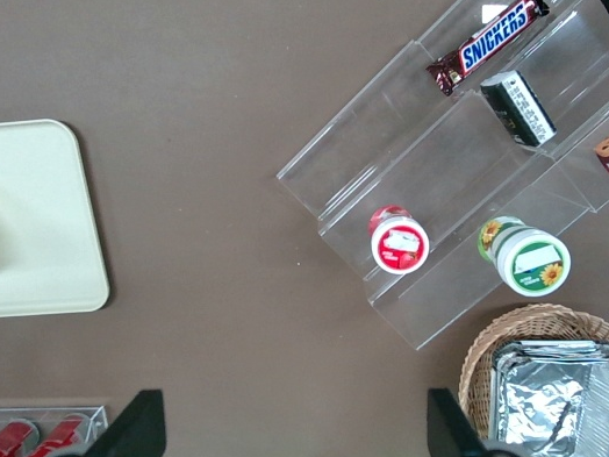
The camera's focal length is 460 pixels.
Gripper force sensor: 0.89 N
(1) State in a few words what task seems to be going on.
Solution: Sorting groceries into containers
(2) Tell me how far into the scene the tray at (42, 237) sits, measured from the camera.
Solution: 0.639 m
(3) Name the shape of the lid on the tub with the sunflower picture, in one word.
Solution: Round
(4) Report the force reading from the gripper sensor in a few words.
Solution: 0.89 N
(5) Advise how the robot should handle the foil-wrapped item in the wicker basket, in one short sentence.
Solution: Grip it gently so the foil doesn't tear or crumple.
